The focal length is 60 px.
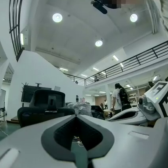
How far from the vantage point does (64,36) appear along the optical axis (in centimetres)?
416.5

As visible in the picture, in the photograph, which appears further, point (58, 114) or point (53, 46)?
point (53, 46)

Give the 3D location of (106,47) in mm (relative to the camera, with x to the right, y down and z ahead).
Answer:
(2178, -3444, 5087)

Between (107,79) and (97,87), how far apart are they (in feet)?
4.897

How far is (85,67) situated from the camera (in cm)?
780.9

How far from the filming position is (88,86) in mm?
6118

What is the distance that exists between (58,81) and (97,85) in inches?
139.54

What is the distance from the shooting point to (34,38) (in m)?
3.105

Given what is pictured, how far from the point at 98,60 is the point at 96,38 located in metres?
2.246

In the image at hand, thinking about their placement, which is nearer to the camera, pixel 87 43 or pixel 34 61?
pixel 34 61

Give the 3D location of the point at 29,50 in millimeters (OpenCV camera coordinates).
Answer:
(-4276, -2788, 3274)

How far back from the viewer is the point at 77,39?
4.615 meters

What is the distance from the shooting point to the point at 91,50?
5.806 metres

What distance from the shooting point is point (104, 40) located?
4682 mm

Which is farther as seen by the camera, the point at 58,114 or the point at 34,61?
the point at 34,61

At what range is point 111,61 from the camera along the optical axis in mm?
7086

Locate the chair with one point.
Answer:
(44, 107)

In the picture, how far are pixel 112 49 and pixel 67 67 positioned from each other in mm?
5942
